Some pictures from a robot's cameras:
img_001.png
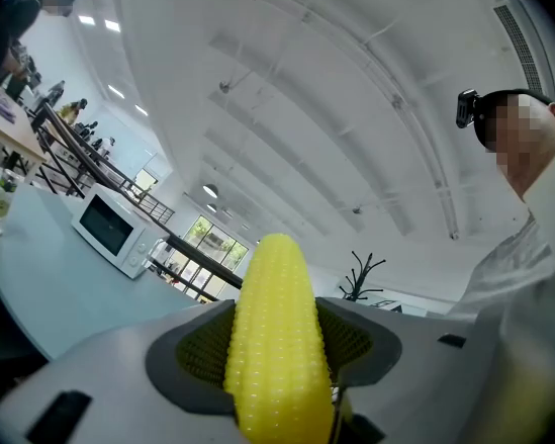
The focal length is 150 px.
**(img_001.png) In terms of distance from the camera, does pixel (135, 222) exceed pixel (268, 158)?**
No.

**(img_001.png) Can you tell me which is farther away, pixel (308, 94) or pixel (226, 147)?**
Pixel (226, 147).

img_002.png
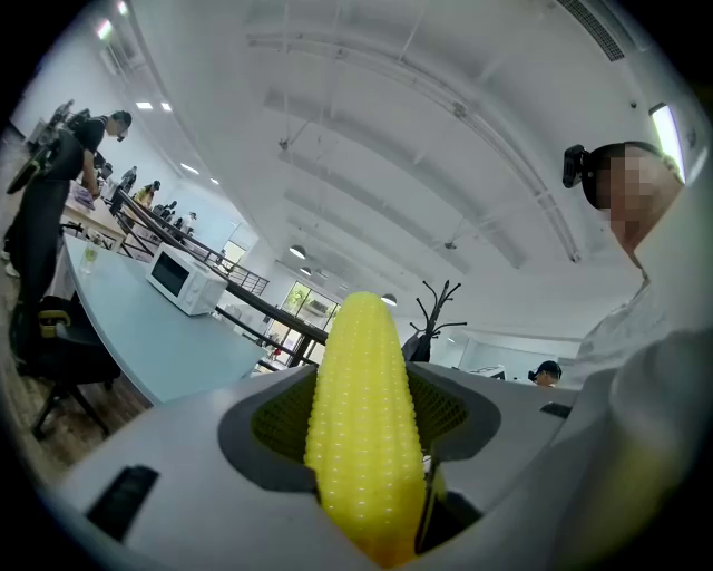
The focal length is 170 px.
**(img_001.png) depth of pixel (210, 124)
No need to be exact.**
About 3.7 m.

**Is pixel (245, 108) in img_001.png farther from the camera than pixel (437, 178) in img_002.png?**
Yes.

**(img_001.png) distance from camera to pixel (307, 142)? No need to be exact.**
About 2.9 m.

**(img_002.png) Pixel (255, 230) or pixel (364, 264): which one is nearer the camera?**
Pixel (255, 230).

